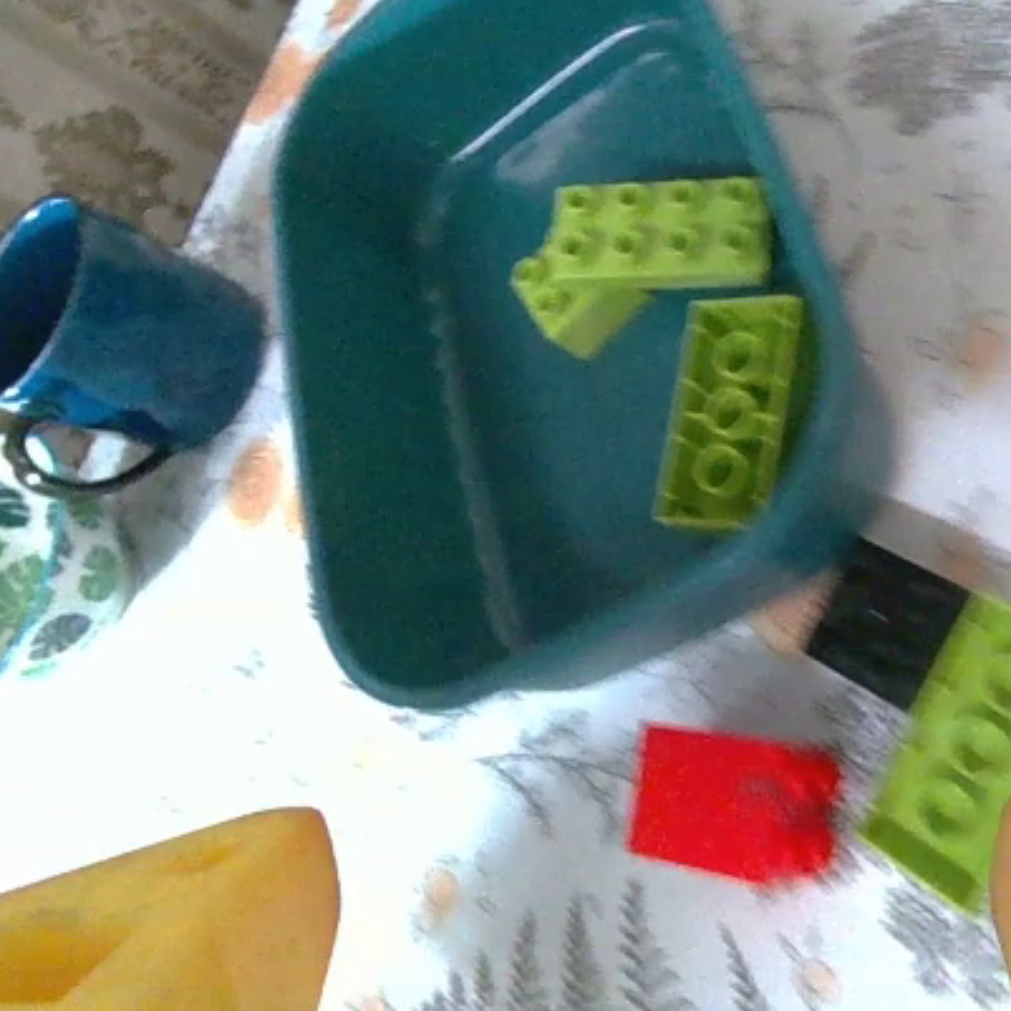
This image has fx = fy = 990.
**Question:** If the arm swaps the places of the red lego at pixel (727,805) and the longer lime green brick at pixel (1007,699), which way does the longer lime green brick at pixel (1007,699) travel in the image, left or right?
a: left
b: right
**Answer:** a

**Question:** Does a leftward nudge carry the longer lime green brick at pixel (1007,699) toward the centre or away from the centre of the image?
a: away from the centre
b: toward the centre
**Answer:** b

